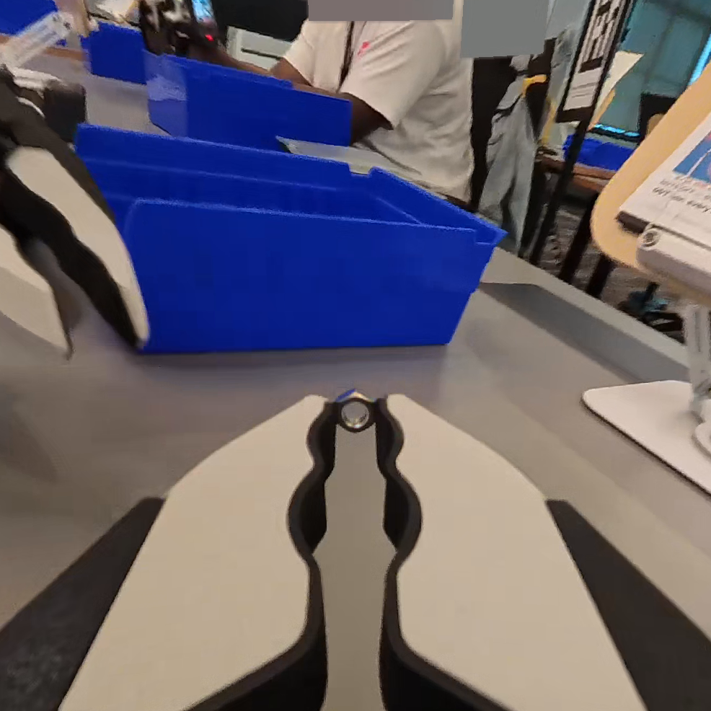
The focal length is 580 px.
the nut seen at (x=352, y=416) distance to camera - 5.5 in
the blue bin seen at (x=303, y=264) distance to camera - 16.0 in
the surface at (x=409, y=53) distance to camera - 51.1 in
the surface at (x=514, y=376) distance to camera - 19.4 in
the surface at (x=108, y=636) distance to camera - 2.6 in
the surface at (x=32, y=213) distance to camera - 9.3 in
